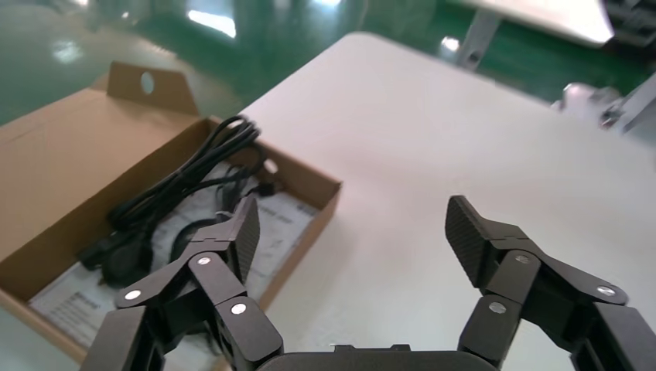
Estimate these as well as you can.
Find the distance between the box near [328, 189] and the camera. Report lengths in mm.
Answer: I'd say 364 mm.
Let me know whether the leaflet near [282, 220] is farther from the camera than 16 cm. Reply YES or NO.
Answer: YES
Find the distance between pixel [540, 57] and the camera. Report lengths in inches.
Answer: That's 102.4 in.
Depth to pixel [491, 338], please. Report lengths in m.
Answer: 0.078 m, roughly.
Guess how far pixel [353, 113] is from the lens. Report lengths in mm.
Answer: Its depth is about 522 mm.
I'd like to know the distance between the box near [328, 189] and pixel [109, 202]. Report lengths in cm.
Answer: 21.1 cm
